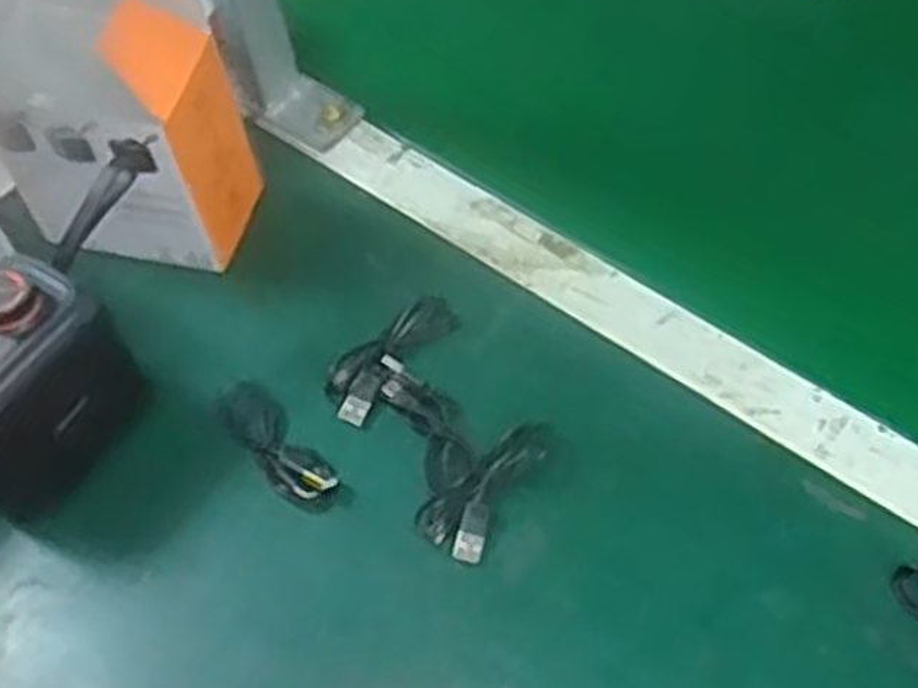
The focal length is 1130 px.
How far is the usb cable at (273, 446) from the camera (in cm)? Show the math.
Edges: (229, 388), (328, 508)
True size ≈ 7.4 cm
Apparent size = √((328 − 229)² + (508 − 388)²) = 156 px
Depth = focal length × true size ÷ apparent size = 1130 × 7.4 ÷ 156 = 53.6 cm
